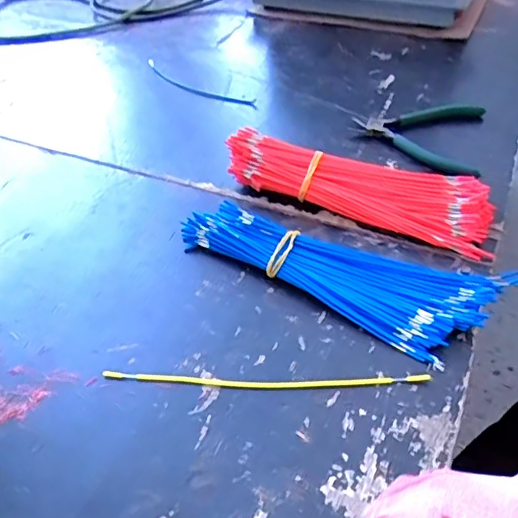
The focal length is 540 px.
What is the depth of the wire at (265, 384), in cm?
38.2
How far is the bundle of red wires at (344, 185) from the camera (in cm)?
50.7
